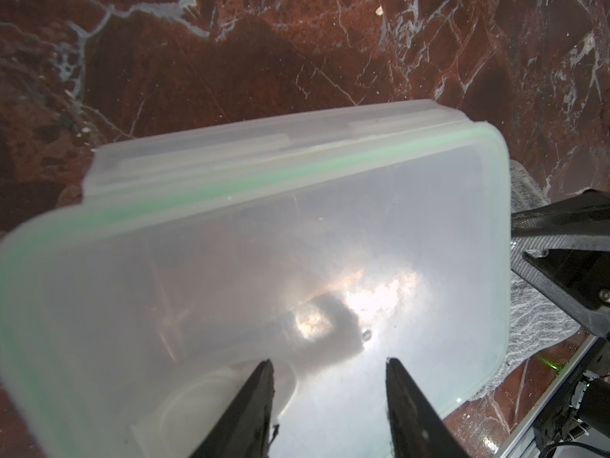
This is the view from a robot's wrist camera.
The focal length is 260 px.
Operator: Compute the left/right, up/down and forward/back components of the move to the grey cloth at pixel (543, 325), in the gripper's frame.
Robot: Right: 25.9 centimetres, down: 14.8 centimetres, forward: 16.2 centimetres.
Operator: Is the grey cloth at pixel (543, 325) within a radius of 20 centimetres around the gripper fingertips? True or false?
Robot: False.
